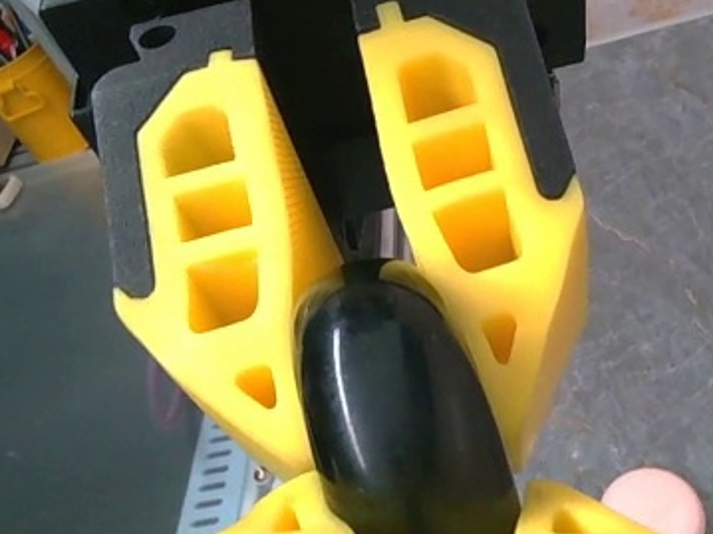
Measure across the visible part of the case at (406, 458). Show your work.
Actual size: about 2.0 cm
Opposite edges: (324, 486), (497, 428)
Size in pixels = sqrt((497 - 324)^2 + (486 - 428)^2) = 182 px
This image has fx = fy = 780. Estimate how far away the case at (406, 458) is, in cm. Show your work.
Distance = focal length * actual size / size in pixels = 780 * 2.0 / 182 = 8.6 cm
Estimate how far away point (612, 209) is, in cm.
53.1
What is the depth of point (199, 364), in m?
0.10
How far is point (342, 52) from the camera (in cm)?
14.2
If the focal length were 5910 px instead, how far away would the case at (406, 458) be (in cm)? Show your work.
Distance = focal length * actual size / size in pixels = 5910 * 2.0 / 182 = 64.9 cm
